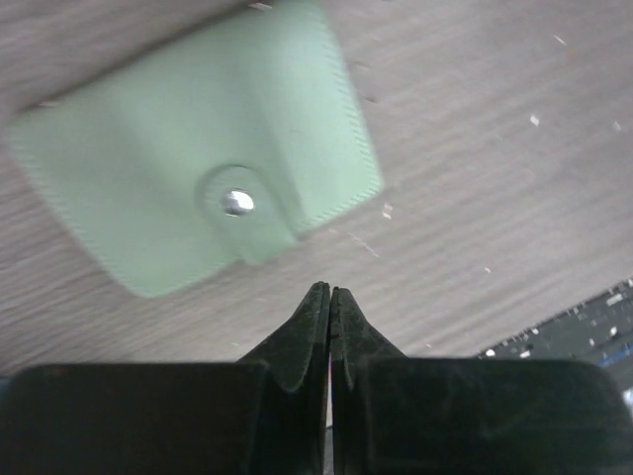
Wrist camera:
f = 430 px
From the viewpoint of this photo, pixel [43, 162] is 134 millimetres away.
Seen from the camera, pixel [389, 150] lies further off than pixel [17, 131] by about 44 millimetres.
Between pixel [375, 211] and pixel [340, 303], the more distant from the lens is pixel [375, 211].
